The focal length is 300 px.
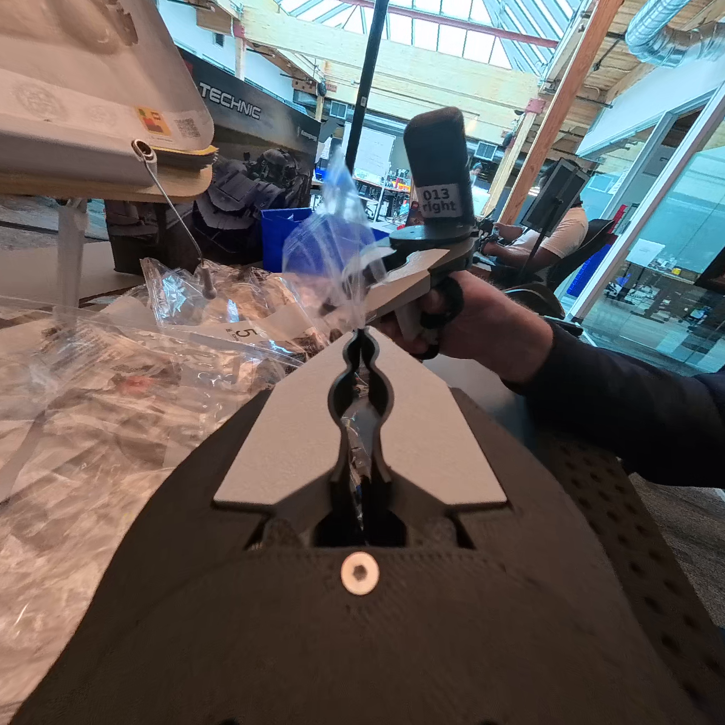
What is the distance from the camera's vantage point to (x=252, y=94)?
1.431ft

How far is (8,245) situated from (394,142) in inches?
199.17

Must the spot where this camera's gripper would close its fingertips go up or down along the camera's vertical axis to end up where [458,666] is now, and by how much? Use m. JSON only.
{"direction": "down", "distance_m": 0.056}

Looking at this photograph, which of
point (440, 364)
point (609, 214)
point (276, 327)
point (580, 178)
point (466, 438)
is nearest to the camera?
point (466, 438)

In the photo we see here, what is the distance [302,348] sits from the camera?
0.33 m

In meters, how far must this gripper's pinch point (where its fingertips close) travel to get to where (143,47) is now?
0.25

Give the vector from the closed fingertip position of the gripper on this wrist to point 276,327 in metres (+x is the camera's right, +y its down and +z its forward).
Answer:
(-0.097, -0.023, 0.189)

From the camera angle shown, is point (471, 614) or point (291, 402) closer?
point (471, 614)

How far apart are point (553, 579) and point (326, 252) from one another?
0.15m

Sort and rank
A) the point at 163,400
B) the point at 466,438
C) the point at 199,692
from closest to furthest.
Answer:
the point at 199,692 < the point at 466,438 < the point at 163,400

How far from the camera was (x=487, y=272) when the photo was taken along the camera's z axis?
1.51 meters

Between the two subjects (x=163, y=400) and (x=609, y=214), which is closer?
(x=163, y=400)

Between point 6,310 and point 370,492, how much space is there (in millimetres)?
388

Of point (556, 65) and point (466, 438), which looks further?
point (556, 65)

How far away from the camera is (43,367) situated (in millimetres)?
216

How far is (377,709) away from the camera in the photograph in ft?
0.12

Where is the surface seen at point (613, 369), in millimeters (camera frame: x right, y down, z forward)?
(256, 7, 310)

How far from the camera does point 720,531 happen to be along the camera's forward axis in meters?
1.38

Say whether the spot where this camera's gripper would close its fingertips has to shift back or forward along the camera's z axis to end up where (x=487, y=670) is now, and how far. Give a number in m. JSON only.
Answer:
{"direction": "back", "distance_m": 0.112}

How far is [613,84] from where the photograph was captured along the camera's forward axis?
14.969ft

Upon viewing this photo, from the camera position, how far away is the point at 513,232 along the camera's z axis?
2.02 meters

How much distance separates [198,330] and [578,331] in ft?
2.04

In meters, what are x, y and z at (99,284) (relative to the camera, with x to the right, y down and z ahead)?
(-0.330, -0.098, 0.382)

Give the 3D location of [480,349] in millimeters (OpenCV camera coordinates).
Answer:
(121, -14, 314)

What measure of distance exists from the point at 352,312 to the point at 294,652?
0.454ft

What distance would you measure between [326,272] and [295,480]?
12.0 centimetres

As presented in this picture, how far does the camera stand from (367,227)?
0.15 meters
